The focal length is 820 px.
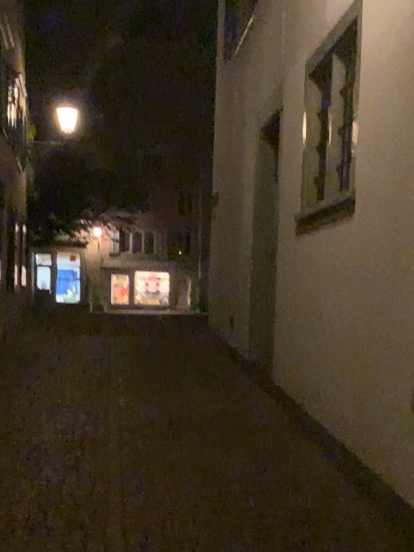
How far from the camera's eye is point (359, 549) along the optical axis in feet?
13.2

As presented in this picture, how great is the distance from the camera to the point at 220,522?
4.41 m

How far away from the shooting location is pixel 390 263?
461 cm

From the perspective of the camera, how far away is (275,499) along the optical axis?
477 centimetres
